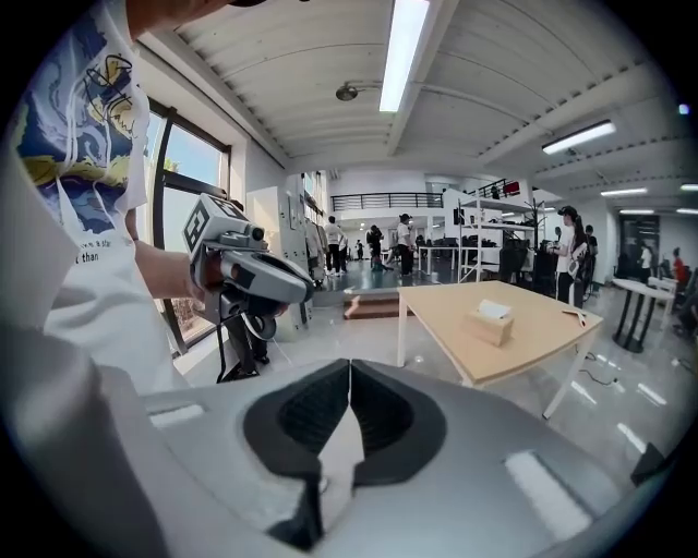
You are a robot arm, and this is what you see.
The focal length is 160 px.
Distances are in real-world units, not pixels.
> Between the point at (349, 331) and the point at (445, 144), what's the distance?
Close to 3.500 m.
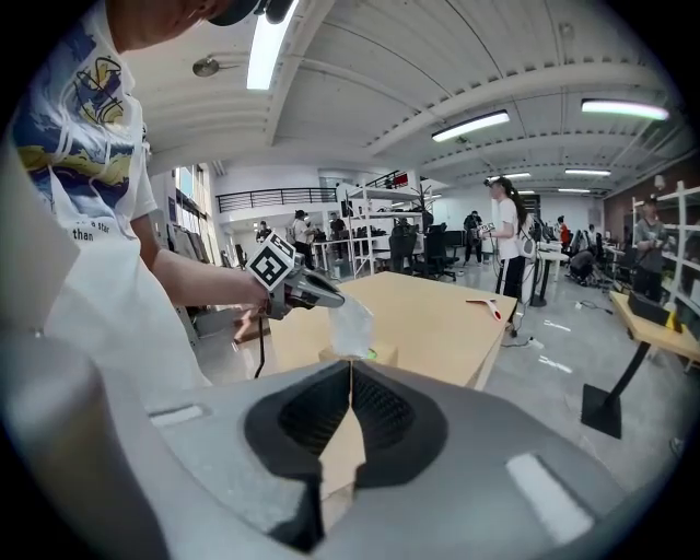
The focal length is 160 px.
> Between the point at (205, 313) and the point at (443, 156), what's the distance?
Close to 5.887 m.
